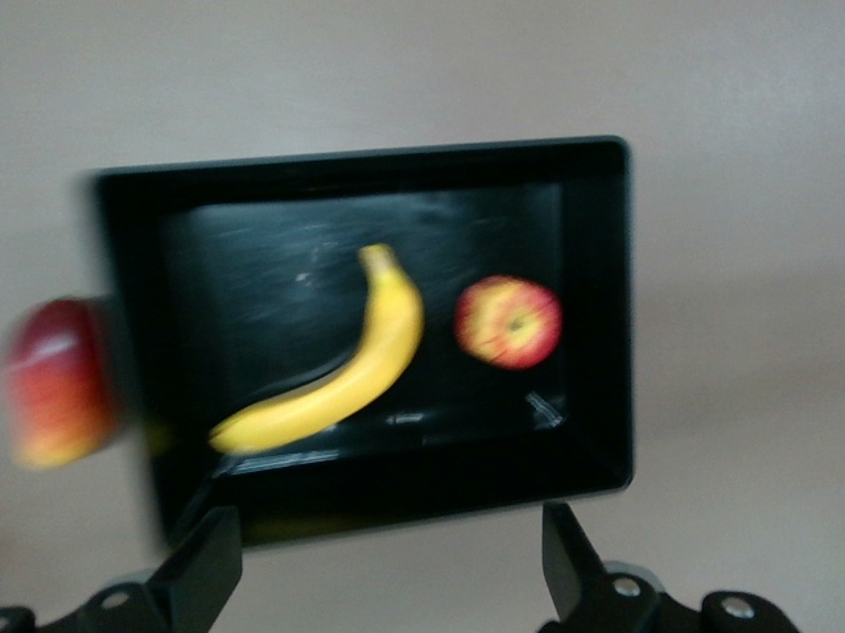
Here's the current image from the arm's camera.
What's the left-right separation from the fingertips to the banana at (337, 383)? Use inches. left 2.2 inches
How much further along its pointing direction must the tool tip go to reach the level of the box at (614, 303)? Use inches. ~7.7 inches
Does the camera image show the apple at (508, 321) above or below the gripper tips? above
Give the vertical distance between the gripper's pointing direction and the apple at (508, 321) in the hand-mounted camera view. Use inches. up 1.8 inches
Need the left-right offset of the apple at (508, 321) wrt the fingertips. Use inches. right 2.7 inches
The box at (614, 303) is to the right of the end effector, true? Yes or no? yes
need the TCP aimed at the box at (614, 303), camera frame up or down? up
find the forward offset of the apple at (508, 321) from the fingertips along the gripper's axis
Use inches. ~7.9 inches
